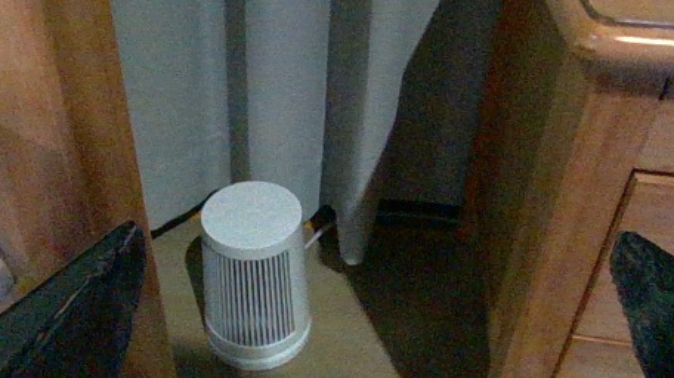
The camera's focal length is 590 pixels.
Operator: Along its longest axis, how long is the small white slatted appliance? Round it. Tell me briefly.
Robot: Around 0.24 m, longest side.
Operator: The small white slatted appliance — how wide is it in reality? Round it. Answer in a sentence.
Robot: That'd be about 0.13 m.
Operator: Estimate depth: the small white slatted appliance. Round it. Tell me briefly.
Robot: Roughly 0.67 m.
